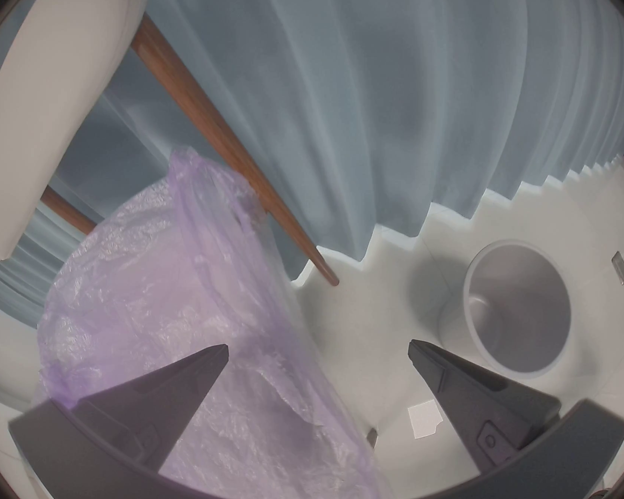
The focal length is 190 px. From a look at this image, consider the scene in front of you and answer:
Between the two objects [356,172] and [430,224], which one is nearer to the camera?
[356,172]

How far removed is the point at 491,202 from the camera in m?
0.507

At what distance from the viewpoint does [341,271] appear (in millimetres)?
592

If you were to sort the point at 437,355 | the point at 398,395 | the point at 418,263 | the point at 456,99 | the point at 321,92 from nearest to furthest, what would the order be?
the point at 437,355 < the point at 321,92 < the point at 456,99 < the point at 398,395 < the point at 418,263

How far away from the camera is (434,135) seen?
0.265 meters

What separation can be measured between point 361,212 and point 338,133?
0.684 ft

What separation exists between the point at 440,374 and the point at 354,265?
1.743ft

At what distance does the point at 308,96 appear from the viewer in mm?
209

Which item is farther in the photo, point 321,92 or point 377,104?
point 377,104

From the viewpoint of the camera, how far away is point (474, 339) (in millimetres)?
207

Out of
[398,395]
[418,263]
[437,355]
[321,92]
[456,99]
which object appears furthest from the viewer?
[418,263]

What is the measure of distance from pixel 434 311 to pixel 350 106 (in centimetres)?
50.1

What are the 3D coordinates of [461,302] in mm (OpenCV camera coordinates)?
(230, 82, 245)

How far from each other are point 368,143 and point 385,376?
0.538 m

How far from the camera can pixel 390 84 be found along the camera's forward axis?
233 mm

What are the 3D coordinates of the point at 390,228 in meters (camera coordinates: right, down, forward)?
(0.242, -0.064, 0.566)

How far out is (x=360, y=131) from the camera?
0.322 metres

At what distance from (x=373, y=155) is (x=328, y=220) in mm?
186

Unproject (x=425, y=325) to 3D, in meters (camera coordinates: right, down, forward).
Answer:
(0.289, 0.194, 0.431)

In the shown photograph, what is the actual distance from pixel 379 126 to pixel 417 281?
1.320 feet

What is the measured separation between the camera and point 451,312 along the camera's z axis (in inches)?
12.52

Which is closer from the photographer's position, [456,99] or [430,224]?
[456,99]

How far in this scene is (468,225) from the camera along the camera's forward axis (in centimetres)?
50.8
